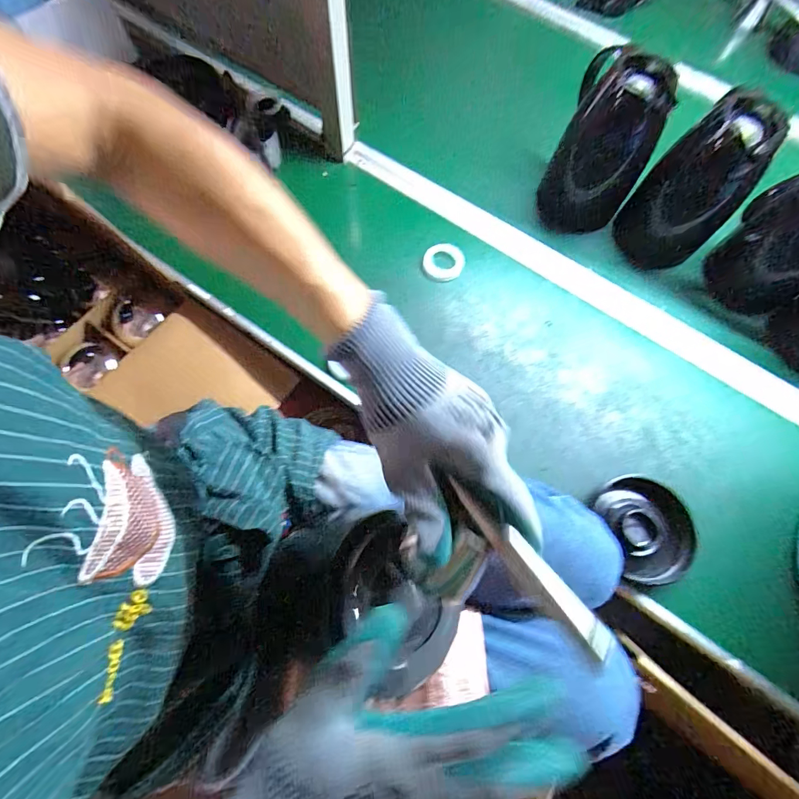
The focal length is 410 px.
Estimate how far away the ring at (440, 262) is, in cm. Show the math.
Edges: (421, 262), (465, 262)
Real span ~ 6.6 cm
Apparent span = 465 - 421 = 44 px
Depth = focal length * real span / apparent span = 410 * 6.6 / 44 = 61.5 cm
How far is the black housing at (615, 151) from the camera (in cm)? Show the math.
Edges: (644, 51), (568, 234)
Real span ~ 29.4 cm
Apparent span = sqrt((644 - 568)**2 + (234 - 51)**2) = 198 px
Depth = focal length * real span / apparent span = 410 * 29.4 / 198 = 60.9 cm
